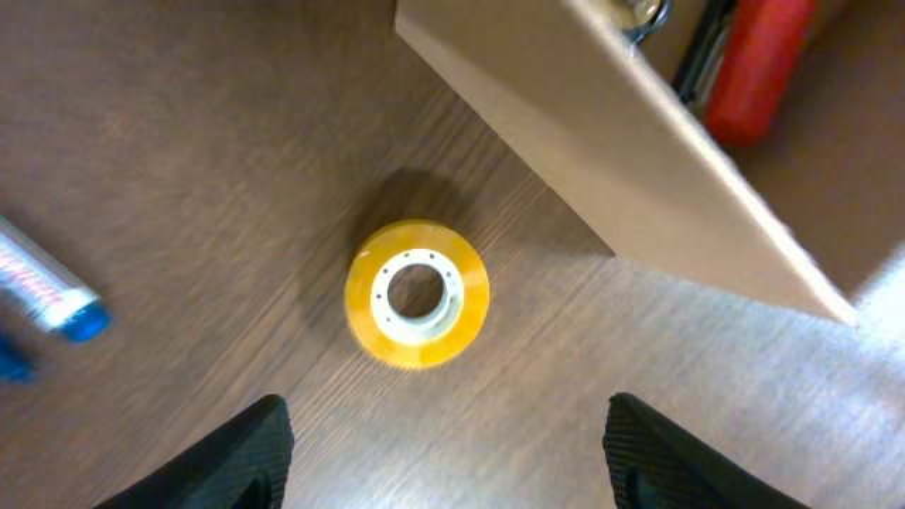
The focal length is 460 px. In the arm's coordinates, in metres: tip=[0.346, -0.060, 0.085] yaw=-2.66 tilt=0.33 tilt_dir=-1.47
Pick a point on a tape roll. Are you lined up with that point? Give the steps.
Tape roll: at (419, 341)
Spot straight below the gripper: (420, 301)
Gap right in the picture ≈ -0.002 m
Gap up in the picture ≈ -0.012 m
Picture right, in the arm's axes = (cos(yaw), sin(yaw)) = (cos(-2.66), sin(-2.66)) = (-0.886, -0.463)
Picture up, in the arm's axes = (-sin(yaw), cos(yaw)) = (0.463, -0.886)
Move = gap right × picture right + gap up × picture up = -0.002 × (-0.886, -0.463) + (-0.012) × (0.463, -0.886) = (-0.004, 0.012) m
New position = tip + move = (0.346, -0.060) + (-0.004, 0.012) = (0.342, -0.048) m
Distance to move = √((-0.004)² + 0.012²) = 0.013 m
Lined up (within 0.02 m)? 0.013 < 0.02, so yes
